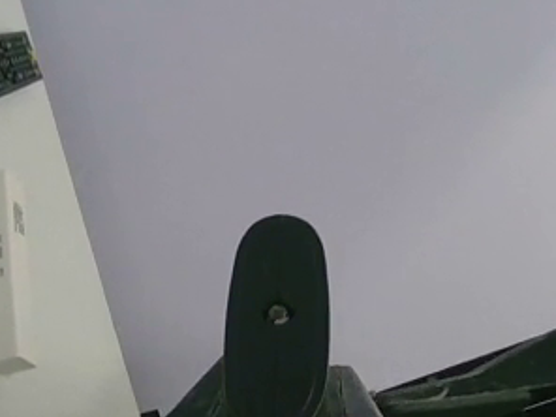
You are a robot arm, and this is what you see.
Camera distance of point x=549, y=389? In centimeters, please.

Estimated at 22.1 cm.

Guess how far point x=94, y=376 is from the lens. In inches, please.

27.3 in from the camera.

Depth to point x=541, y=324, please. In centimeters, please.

It's about 81.4 cm away.

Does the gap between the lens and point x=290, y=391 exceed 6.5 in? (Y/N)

N.

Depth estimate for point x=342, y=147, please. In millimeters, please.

About 814 mm from the camera.

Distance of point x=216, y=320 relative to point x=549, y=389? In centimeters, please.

62.4 cm or so.

